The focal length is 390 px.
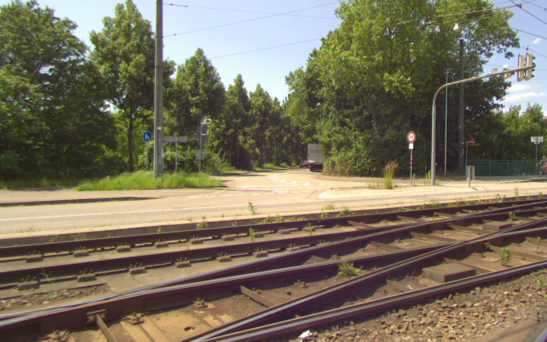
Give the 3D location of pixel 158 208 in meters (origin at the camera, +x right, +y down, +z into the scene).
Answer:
(-3.26, 1.02, 11.36)

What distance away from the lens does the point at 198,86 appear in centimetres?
3714

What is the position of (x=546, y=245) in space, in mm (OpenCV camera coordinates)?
(4993, 1305, 7117)

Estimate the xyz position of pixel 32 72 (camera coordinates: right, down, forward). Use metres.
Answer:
(-13.68, -5.39, 22.55)

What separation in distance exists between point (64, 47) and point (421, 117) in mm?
34074

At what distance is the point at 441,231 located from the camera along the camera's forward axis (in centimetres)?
773

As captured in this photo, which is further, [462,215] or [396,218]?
[462,215]

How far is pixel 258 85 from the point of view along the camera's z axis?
6156cm

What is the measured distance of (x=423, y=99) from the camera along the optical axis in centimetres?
3712

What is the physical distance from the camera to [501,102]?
113ft

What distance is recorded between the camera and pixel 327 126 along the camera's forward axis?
41428mm

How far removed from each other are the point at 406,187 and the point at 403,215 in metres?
8.51

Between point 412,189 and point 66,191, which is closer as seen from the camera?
point 66,191

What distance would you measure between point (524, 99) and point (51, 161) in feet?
139

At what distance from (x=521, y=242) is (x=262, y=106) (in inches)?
2170

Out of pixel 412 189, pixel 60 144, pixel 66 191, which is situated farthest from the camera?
pixel 60 144

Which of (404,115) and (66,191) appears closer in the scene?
(66,191)

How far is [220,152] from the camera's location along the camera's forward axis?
53.0 m

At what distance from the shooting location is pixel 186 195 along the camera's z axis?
48.3ft

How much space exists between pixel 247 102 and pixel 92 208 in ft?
135

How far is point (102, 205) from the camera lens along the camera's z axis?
11925mm

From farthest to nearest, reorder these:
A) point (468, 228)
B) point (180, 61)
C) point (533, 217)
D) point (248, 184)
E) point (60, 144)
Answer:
point (180, 61) → point (60, 144) → point (248, 184) → point (533, 217) → point (468, 228)

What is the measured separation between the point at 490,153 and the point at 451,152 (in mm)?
6292
